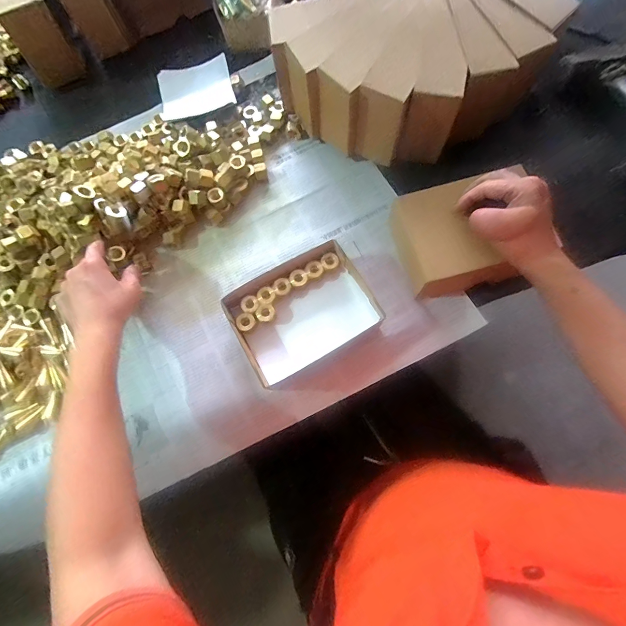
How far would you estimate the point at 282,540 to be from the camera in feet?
1.724

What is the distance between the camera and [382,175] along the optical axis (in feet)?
1.664

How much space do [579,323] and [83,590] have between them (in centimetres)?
48.2

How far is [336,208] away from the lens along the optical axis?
1.644 ft

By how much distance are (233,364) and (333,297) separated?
0.149m

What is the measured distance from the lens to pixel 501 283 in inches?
17.47

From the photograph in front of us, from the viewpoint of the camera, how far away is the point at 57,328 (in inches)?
17.80

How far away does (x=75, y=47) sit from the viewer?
54.7 cm

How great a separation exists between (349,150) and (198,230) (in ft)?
0.769

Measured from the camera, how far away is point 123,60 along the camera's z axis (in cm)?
61.1

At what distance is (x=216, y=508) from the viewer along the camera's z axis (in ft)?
2.946

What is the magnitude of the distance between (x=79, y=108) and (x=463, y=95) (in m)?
0.621

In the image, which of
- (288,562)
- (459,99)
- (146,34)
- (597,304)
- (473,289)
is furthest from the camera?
(146,34)

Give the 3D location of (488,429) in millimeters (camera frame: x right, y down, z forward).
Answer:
(528, 351, 1077)

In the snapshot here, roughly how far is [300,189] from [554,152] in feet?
1.340

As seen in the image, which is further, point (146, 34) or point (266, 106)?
point (146, 34)

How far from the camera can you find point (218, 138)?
0.501m

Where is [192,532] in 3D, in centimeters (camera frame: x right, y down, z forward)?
(-28.9, 52.6, 84.9)

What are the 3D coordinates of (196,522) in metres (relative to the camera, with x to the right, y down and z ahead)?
(-0.283, 0.510, 0.863)

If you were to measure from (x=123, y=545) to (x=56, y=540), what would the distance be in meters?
0.046

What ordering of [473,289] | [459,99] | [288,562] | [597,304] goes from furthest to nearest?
[288,562] → [473,289] → [459,99] → [597,304]

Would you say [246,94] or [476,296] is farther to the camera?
[246,94]

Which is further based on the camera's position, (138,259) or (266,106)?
(266,106)
